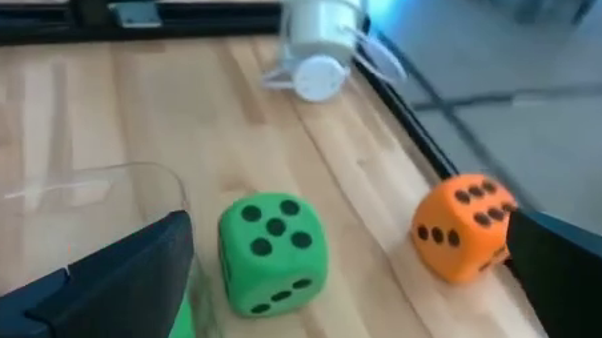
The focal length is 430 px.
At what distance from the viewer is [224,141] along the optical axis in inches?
20.41

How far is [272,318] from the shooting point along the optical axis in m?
0.38

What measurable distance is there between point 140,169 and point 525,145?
2194 millimetres

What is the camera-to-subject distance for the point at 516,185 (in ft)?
6.51

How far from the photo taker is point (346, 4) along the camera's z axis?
55.3cm

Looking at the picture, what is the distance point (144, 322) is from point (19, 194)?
0.41 metres

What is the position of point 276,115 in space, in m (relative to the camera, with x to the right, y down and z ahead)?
(-0.032, -0.070, 0.569)

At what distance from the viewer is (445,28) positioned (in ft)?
9.80

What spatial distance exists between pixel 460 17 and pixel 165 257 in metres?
3.50

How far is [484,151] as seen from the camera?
211.4 cm

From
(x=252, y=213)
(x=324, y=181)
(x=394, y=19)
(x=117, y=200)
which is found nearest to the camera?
(x=252, y=213)

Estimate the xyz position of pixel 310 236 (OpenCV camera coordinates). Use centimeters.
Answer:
(0.8, 5.4, 35.1)

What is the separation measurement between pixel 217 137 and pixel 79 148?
5.81 inches

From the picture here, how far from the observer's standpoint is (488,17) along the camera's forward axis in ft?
10.79

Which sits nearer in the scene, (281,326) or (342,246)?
(281,326)

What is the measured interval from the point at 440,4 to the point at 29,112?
333.4 centimetres

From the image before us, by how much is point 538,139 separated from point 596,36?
1711 millimetres

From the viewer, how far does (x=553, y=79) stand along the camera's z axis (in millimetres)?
2778

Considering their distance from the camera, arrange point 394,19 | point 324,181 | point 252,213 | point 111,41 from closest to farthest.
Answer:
point 252,213, point 324,181, point 111,41, point 394,19

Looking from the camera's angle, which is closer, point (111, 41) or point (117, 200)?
point (117, 200)

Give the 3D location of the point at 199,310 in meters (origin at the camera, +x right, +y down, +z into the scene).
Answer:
(-0.086, 0.120, 0.374)

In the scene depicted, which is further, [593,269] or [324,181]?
[324,181]

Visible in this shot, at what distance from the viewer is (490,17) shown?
129.97 inches
